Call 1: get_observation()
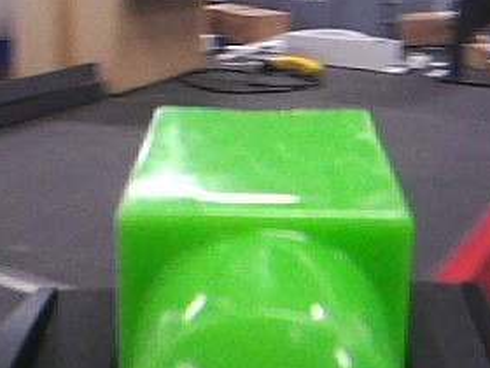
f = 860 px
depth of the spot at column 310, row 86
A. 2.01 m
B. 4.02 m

A.

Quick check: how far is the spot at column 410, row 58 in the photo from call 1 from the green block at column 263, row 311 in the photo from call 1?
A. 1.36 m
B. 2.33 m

B.

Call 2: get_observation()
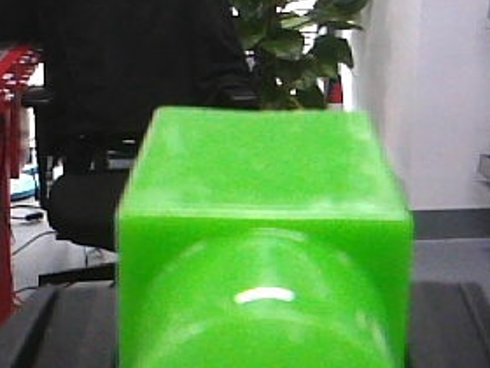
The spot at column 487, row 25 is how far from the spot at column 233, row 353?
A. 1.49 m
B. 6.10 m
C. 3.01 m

C.

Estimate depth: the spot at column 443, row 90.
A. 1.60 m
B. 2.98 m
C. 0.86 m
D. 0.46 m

B.

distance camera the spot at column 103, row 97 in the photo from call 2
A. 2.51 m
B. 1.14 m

A.

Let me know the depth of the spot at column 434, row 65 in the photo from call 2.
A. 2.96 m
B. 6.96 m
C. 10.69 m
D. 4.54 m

A.

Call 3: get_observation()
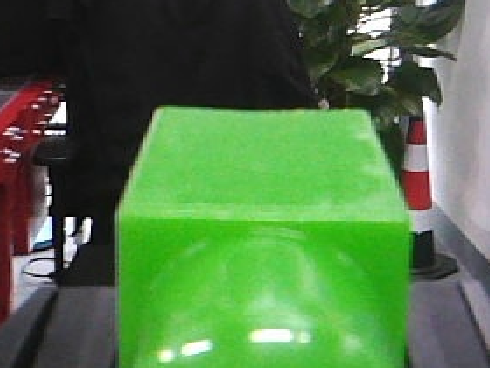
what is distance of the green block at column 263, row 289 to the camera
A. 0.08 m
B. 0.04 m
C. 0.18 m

A.

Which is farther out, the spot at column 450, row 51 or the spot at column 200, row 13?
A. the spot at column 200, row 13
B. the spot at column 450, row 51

B.

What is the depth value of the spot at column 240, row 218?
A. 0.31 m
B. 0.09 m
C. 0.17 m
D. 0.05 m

B.

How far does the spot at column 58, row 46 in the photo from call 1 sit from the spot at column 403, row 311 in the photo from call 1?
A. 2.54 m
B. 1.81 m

B.

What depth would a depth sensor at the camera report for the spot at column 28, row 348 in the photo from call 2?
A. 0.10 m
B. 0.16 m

A.

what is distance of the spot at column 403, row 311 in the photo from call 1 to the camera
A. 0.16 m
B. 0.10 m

B.

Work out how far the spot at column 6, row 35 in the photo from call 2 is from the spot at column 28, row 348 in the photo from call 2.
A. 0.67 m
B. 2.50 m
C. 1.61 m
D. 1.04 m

B.

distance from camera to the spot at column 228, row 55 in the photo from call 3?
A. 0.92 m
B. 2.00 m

B.

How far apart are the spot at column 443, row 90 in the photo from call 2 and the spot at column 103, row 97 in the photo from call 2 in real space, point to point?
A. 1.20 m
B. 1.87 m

A.

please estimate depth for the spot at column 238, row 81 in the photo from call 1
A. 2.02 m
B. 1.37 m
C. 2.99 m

A.

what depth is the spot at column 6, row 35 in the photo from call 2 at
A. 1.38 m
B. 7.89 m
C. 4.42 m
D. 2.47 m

D.

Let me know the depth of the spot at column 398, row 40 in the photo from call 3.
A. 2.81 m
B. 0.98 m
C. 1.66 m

A.

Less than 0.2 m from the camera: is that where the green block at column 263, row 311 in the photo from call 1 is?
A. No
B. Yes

B.

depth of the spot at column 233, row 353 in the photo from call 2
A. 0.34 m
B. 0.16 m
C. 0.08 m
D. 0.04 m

C.

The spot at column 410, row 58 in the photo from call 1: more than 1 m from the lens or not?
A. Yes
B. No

A.

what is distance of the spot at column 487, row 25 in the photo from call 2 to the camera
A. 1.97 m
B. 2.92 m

B.

